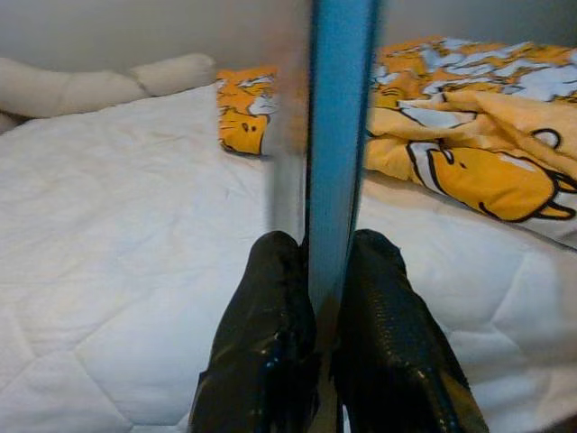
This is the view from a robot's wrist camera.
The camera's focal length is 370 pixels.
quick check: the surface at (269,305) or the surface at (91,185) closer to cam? the surface at (269,305)
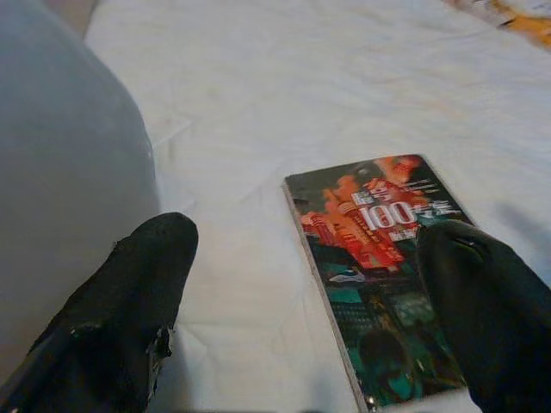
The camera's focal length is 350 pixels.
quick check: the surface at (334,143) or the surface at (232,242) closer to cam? the surface at (232,242)
